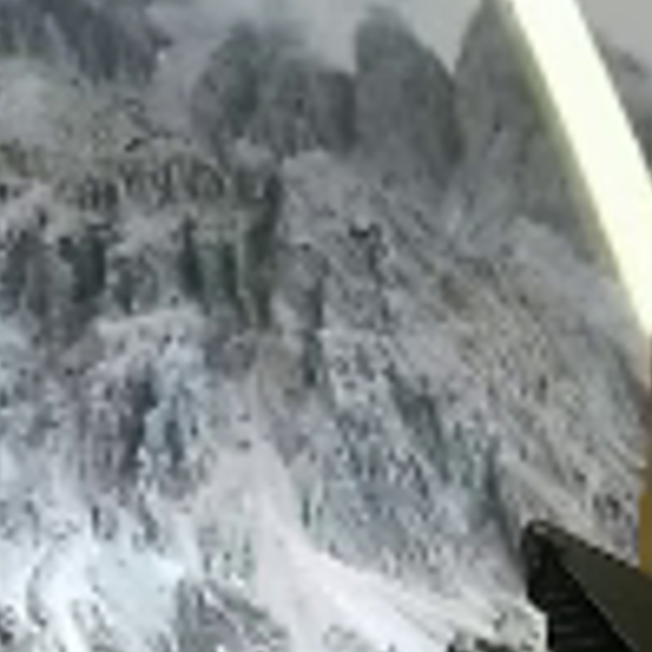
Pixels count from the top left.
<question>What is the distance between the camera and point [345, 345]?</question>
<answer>599 millimeters.</answer>
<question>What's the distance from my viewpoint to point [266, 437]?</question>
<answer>565 millimeters.</answer>
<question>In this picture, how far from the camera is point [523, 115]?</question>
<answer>694 millimeters.</answer>
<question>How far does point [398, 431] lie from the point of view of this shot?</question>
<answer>585 millimeters.</answer>
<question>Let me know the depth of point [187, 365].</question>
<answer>572 millimeters.</answer>
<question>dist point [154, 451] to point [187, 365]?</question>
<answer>39 millimeters.</answer>
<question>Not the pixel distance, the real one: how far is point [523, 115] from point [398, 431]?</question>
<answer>179 millimeters.</answer>
